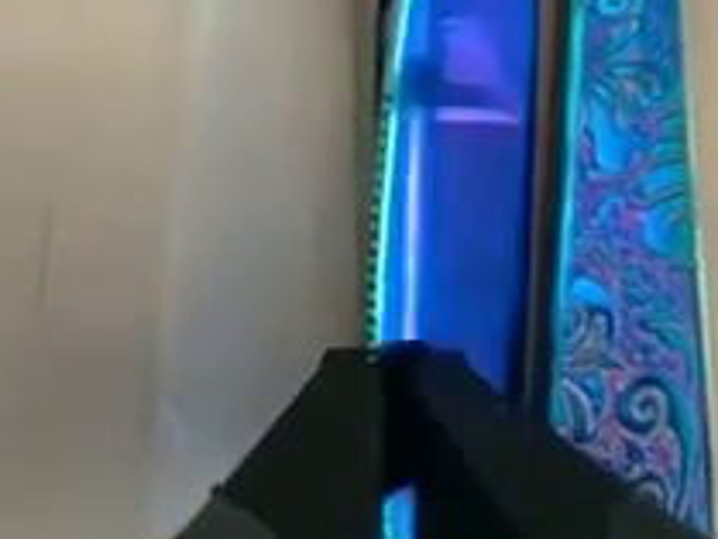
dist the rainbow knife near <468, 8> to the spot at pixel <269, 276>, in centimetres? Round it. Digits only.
3
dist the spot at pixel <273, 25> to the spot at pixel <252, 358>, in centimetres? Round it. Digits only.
3
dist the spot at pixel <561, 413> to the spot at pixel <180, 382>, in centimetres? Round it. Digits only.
4
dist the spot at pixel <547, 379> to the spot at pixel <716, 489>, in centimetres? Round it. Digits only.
3
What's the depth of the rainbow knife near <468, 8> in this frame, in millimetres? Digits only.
107
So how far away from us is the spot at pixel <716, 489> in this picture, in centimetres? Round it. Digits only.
12
